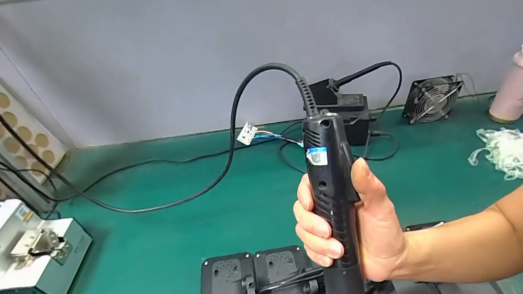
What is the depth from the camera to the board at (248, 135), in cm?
75.0
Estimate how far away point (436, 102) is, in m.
0.690
